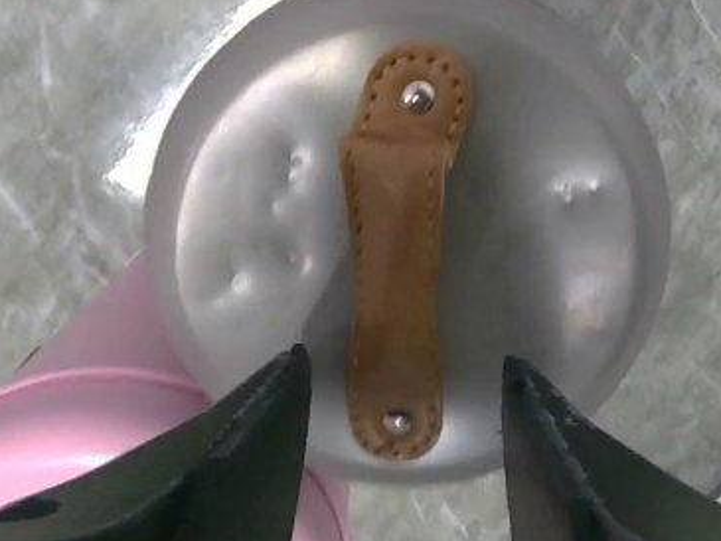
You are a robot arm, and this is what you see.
Determine whether the spot at column 115, row 466 or the spot at column 56, row 62 is closer to the camera.

the spot at column 115, row 466

Determine whether the spot at column 403, row 376 or the spot at column 87, row 77 is closer to the camera.

the spot at column 403, row 376

Determine whether the spot at column 425, row 364 or the spot at column 186, row 0 is closer to the camera.

the spot at column 425, row 364

Work out how far the spot at column 228, row 445 is from the camera's viewpoint.

10 cm

